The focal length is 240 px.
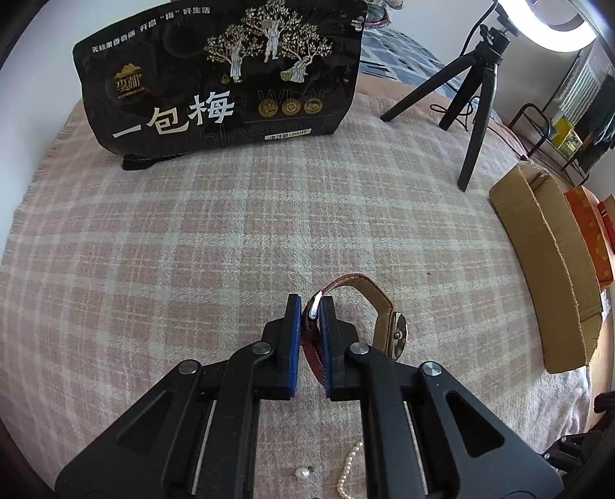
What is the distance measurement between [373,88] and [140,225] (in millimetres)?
359

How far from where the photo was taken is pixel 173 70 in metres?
0.12

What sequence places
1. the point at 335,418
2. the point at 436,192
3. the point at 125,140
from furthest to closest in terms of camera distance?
the point at 436,192 → the point at 125,140 → the point at 335,418

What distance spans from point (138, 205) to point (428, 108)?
42.2 centimetres

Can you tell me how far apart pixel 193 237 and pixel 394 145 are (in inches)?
8.84

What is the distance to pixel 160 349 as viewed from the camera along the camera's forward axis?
0.388 feet

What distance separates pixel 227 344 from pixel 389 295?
0.373ft

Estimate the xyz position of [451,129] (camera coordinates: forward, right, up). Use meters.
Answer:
(0.299, 0.232, 0.182)

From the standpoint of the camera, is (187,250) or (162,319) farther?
(187,250)

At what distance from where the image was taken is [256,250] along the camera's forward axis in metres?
0.16

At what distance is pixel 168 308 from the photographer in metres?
0.13

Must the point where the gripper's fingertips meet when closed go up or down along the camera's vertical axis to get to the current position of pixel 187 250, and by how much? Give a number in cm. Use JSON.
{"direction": "up", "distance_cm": 2.9}

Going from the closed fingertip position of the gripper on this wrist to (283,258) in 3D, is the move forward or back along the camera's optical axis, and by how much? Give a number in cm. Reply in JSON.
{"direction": "forward", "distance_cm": 3.0}

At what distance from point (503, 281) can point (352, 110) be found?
0.27 m

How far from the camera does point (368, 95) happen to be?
0.950ft

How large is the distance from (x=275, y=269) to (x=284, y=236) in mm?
26

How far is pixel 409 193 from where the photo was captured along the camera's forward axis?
20.8cm

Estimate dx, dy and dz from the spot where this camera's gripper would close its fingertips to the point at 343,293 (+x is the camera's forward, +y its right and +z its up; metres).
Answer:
(0.026, 0.024, 0.000)

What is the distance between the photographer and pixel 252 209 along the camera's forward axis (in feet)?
0.57

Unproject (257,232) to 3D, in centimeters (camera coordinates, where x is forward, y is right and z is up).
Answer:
(16.6, -3.6, 0.7)

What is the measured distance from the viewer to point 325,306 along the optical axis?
110 mm

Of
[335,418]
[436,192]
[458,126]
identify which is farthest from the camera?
[458,126]

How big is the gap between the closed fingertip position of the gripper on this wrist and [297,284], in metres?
0.03

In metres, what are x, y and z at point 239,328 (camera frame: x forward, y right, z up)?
(0.135, -0.042, -0.054)

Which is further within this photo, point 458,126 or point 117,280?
point 458,126

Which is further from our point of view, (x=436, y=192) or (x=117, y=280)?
(x=436, y=192)

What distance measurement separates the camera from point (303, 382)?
12.6cm
